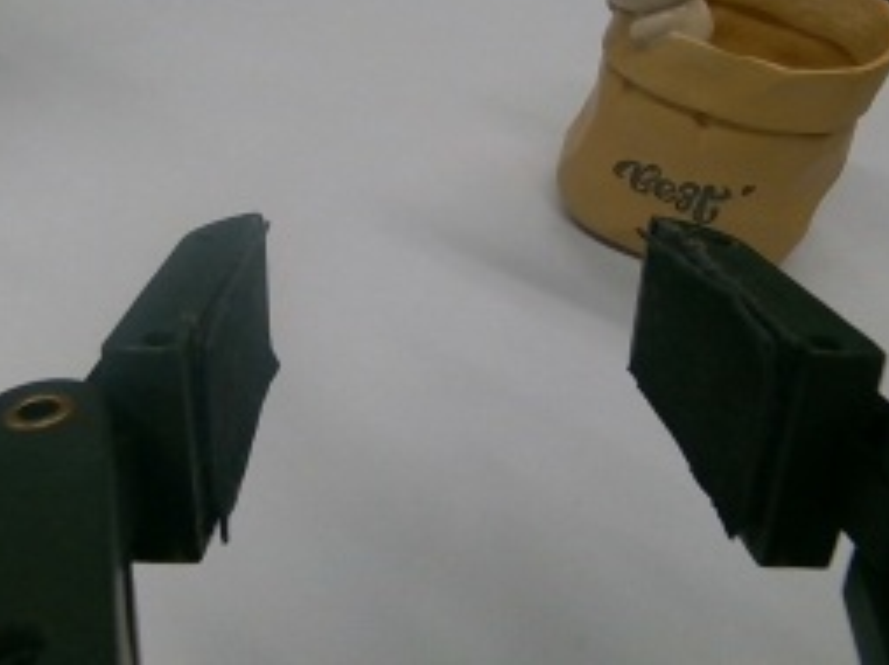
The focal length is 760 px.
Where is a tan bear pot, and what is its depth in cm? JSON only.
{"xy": [712, 131], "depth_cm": 20.6}
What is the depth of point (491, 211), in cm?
26.8
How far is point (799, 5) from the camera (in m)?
0.234
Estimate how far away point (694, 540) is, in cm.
18.0
